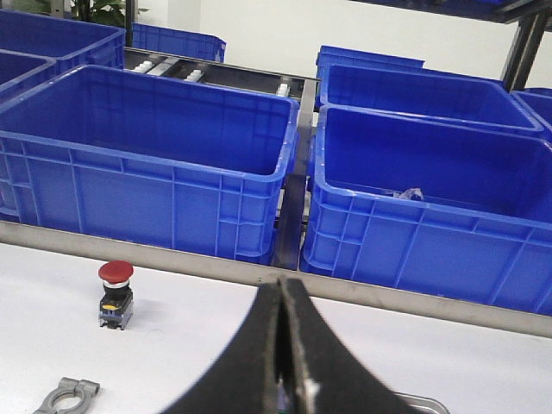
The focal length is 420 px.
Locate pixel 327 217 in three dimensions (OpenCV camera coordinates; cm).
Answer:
(7.2, 2.8, 56.6)

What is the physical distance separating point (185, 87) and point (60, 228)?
340 mm

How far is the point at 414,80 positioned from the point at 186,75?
0.728 metres

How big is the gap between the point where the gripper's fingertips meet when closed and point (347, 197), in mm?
434

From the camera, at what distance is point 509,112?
0.897 m

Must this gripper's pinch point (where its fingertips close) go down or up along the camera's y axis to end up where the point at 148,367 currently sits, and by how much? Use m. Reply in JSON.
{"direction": "down", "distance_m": 0.155}

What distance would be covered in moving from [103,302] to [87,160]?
190 millimetres

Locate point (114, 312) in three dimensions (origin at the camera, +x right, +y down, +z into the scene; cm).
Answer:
(-18.6, 13.5, 50.0)

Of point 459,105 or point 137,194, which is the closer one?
point 137,194

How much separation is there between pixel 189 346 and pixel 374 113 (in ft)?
1.713

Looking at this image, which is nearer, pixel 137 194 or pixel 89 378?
pixel 89 378

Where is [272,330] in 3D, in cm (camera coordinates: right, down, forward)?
(0.0, 2.7, 8.7)

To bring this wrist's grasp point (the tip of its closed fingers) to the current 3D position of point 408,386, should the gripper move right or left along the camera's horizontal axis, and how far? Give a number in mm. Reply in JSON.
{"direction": "right", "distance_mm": 153}

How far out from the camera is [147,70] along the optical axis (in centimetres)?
129.8

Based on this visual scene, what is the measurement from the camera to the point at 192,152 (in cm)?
86.9

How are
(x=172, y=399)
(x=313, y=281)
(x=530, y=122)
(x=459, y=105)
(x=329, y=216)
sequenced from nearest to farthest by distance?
1. (x=172, y=399)
2. (x=329, y=216)
3. (x=313, y=281)
4. (x=530, y=122)
5. (x=459, y=105)

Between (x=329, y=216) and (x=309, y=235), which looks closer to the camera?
(x=329, y=216)

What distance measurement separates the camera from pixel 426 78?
103.8 centimetres

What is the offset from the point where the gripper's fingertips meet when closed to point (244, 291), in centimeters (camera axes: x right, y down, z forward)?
(-4.4, 10.3, 49.5)

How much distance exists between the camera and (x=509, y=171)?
0.806 metres

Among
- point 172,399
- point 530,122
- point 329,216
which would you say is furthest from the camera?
point 530,122

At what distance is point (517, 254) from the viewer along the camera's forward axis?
553mm

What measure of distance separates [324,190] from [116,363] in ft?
1.024

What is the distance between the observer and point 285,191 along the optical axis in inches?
31.09

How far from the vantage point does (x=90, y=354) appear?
1.559 feet

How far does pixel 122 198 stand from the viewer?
59.4 centimetres

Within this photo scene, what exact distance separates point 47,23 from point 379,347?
1092 mm
